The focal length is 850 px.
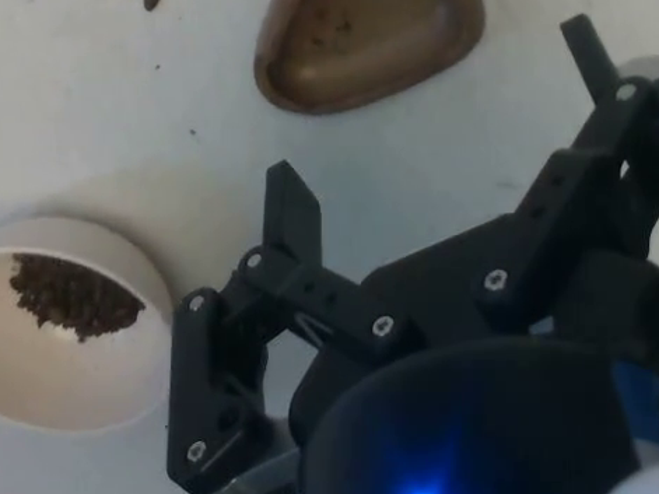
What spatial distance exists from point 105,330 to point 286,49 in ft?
0.61

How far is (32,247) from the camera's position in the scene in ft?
1.15

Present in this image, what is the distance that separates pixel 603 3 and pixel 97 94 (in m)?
0.21

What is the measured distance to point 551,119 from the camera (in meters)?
0.37

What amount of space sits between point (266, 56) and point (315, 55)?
25 millimetres

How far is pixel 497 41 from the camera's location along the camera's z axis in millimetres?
346

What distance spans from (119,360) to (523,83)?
0.795 ft

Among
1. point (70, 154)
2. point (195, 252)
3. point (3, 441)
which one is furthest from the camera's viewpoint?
point (3, 441)

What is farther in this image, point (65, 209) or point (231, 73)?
point (65, 209)

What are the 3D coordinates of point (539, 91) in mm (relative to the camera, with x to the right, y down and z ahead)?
(88, -65, 359)

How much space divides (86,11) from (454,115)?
0.524ft

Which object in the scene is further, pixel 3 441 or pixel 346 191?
pixel 3 441

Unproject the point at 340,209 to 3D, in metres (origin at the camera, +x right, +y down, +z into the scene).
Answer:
(0.005, -0.018, 0.402)

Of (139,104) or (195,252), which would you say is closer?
(139,104)

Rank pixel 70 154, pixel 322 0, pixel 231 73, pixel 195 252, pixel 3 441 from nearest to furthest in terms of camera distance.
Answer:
pixel 322 0 → pixel 231 73 → pixel 70 154 → pixel 195 252 → pixel 3 441

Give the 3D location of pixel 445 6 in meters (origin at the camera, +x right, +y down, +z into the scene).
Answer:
(0.044, -0.091, 0.321)

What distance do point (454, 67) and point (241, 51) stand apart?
0.292ft

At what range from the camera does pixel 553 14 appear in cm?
33.7

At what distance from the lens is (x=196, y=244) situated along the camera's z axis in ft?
1.38

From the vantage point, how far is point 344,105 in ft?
1.16

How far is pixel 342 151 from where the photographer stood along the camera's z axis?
38.2 centimetres

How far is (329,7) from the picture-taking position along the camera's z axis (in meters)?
0.34

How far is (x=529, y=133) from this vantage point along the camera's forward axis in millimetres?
372
